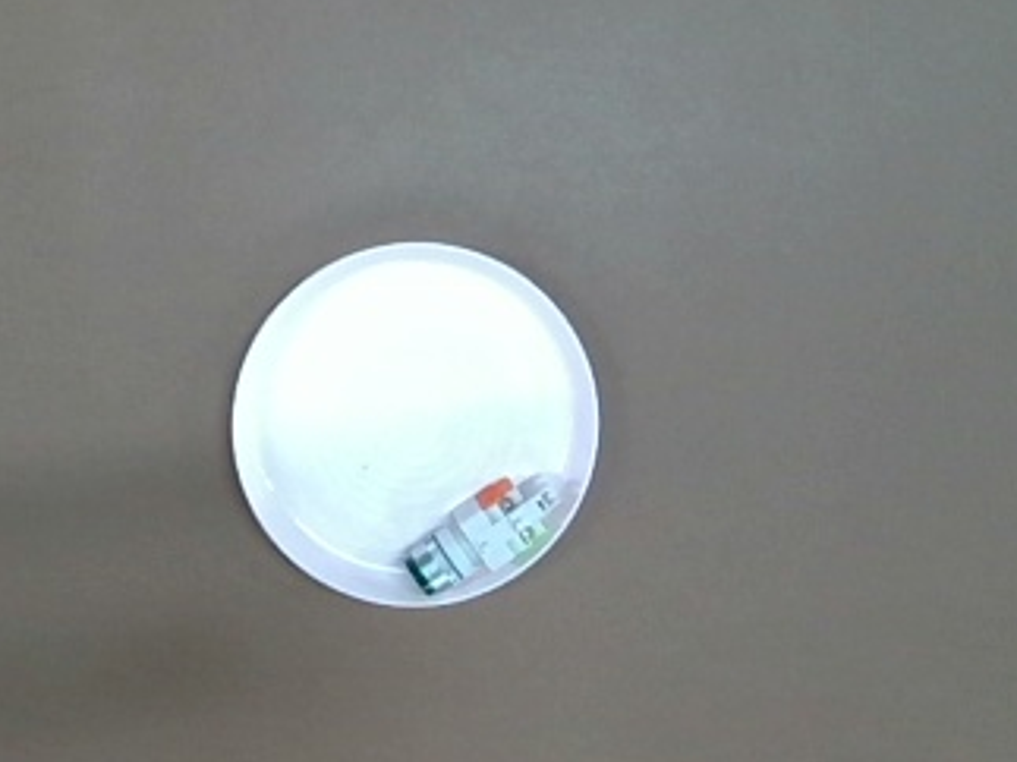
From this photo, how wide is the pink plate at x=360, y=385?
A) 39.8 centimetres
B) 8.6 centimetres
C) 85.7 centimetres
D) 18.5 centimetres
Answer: D) 18.5 centimetres
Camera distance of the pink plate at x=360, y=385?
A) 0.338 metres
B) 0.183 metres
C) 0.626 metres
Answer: C) 0.626 metres
